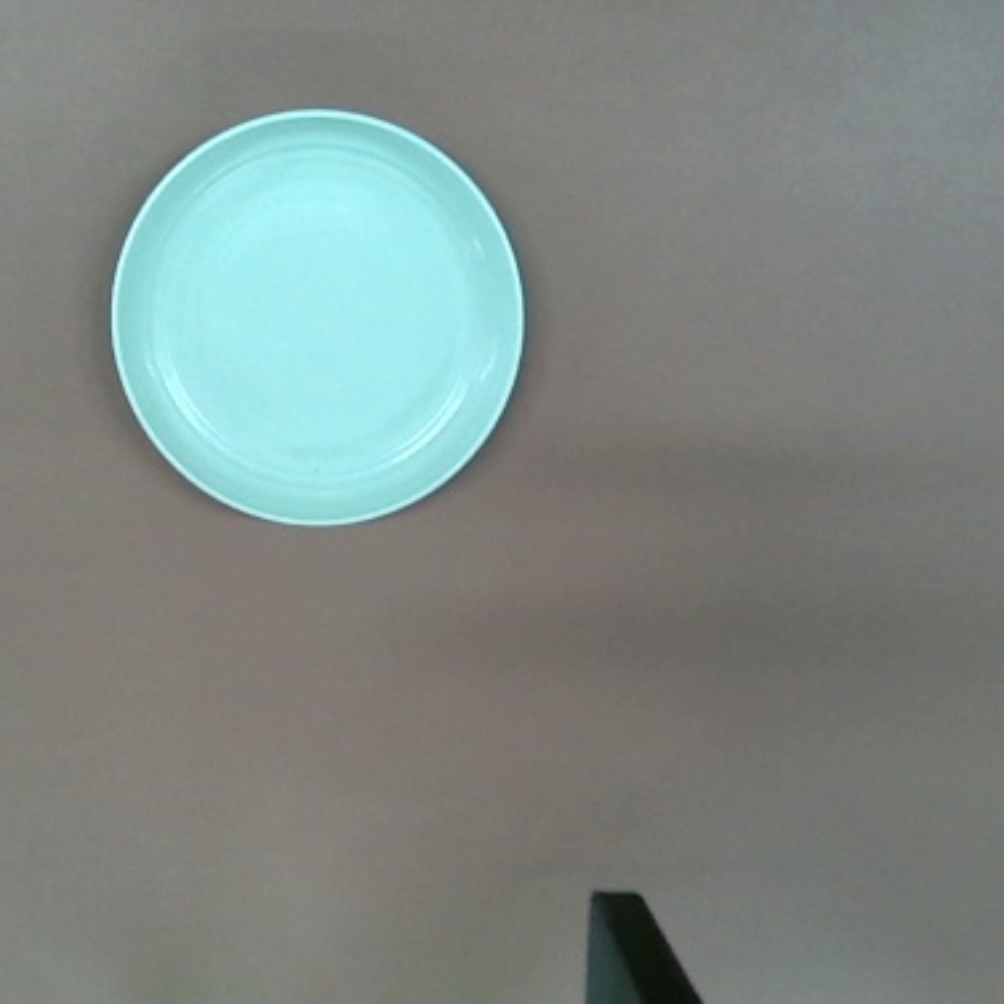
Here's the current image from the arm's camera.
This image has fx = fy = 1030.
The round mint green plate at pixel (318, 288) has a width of 7.8 in.
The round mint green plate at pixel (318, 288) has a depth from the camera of 20.1 in.
